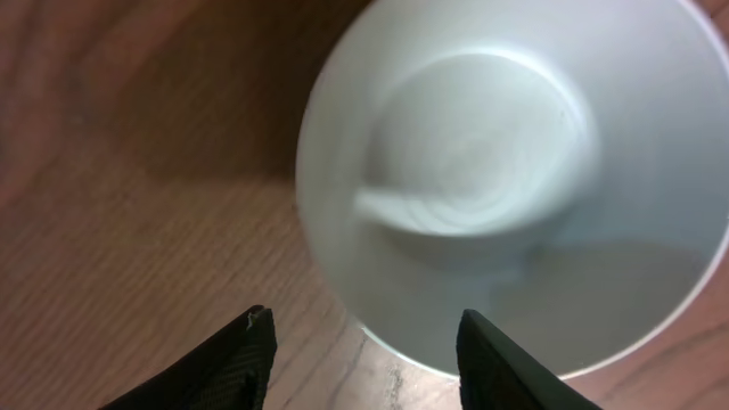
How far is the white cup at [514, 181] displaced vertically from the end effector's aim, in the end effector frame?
Up 0.7 inches
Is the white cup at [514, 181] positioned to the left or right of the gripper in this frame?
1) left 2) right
2) right
